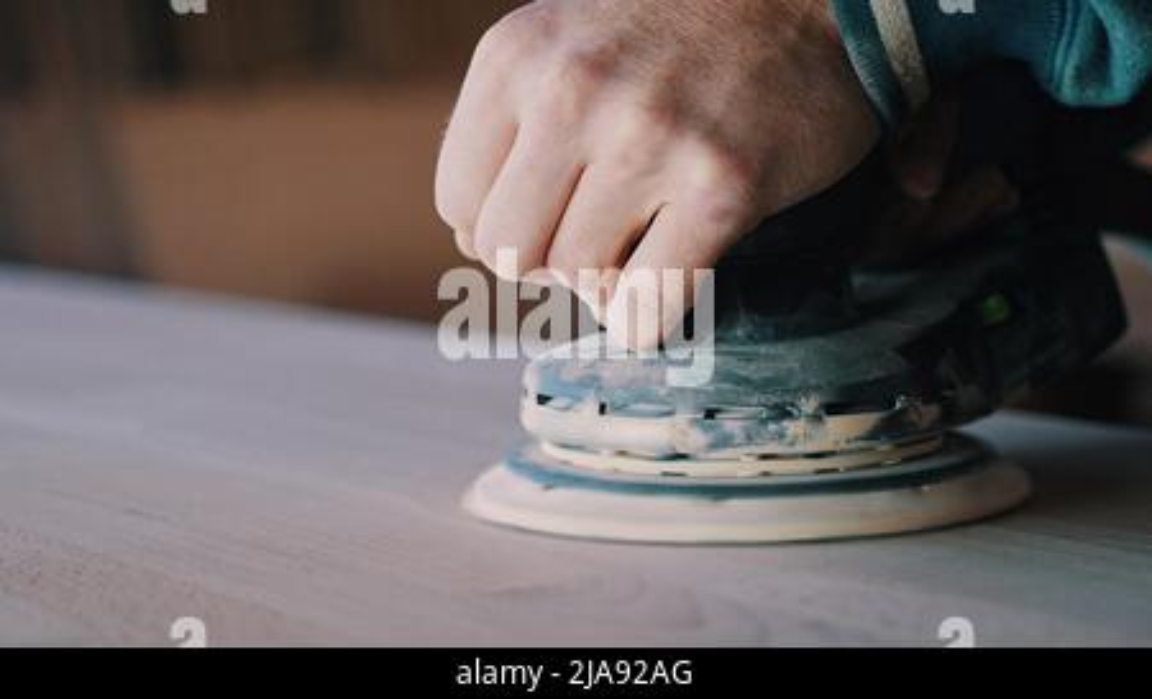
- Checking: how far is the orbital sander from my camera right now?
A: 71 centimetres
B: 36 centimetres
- A: 71 centimetres
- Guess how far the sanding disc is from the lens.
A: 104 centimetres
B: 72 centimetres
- B: 72 centimetres
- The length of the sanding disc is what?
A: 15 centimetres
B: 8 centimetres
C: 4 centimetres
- A: 15 centimetres
